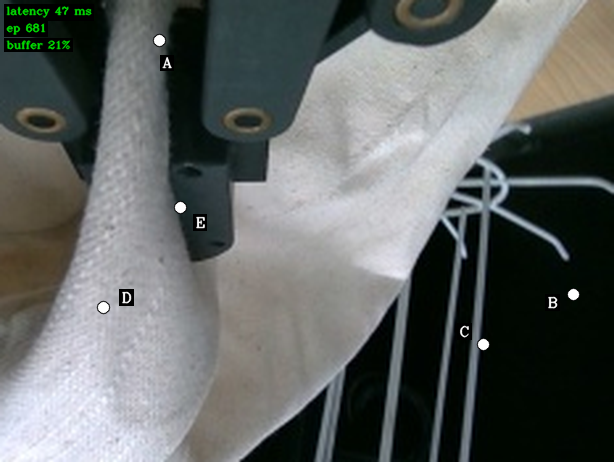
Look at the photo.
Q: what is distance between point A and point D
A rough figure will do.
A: Approximately 4 cm.
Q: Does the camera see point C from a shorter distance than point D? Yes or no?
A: No.
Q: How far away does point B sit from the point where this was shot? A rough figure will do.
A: Approximately 130 cm.
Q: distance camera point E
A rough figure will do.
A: Approximately 9 cm.
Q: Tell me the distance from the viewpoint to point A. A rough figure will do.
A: Approximately 8 cm.
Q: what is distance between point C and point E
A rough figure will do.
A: Approximately 138 cm.
